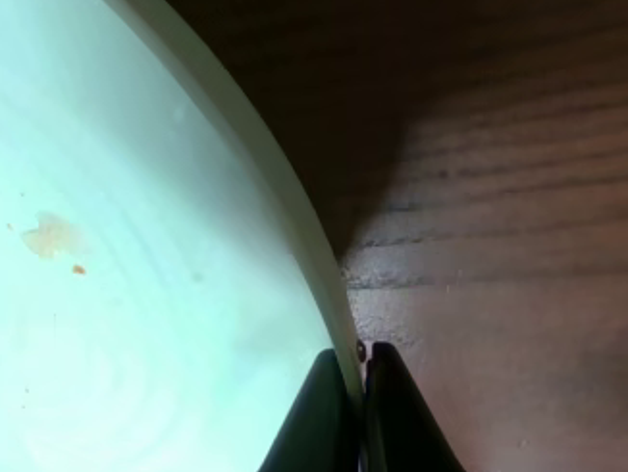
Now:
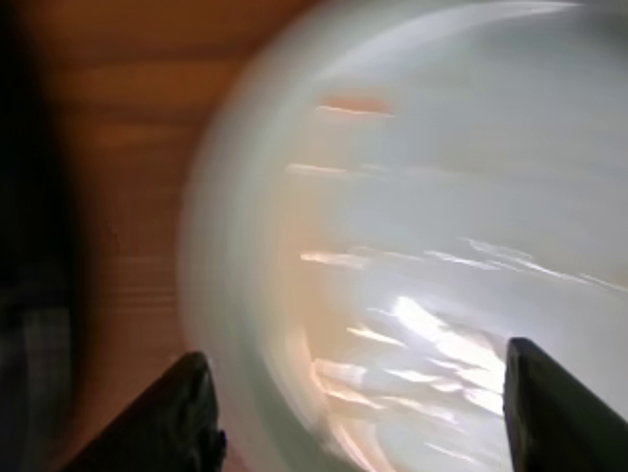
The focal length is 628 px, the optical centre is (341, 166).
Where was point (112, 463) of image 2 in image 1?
on the gripper
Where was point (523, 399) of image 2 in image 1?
on the gripper
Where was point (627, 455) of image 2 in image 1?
on the gripper
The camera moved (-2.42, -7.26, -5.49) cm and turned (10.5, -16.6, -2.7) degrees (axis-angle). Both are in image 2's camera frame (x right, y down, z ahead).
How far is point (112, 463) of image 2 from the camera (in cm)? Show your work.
Same point in image 1: it moves with the camera, so can't triangulate
Estimated depth ≈ 6.3 cm
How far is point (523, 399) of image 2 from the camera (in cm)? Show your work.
Same point in image 1: it moves with the camera, so can't triangulate
Estimated depth ≈ 8.2 cm
